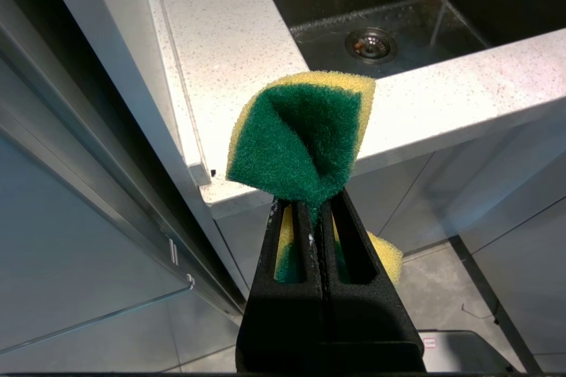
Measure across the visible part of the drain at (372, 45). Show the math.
Actual span ≈ 11.9 cm
Opposite edges: (345, 45), (397, 45)
Apparent span = 397 - 345 = 52 px
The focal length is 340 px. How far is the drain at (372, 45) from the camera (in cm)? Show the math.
Distance from the camera = focal length × actual span / apparent span = 340 × 11.9 / 52 = 77.8 cm
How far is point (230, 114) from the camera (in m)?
0.388
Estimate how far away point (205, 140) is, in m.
0.374
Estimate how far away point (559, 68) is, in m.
0.418
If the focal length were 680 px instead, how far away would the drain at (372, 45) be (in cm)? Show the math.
Distance from the camera = focal length × actual span / apparent span = 680 × 11.9 / 52 = 155.6 cm
